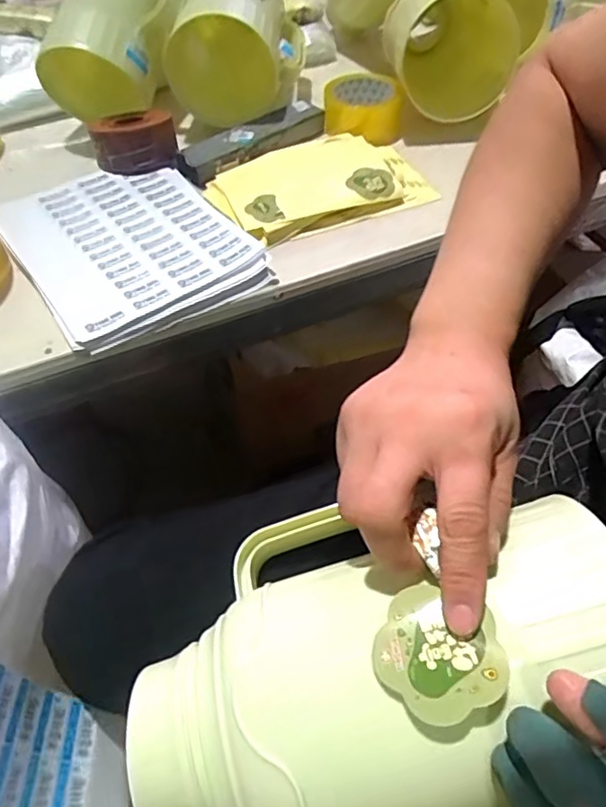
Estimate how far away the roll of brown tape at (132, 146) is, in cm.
67.3
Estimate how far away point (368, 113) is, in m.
0.71
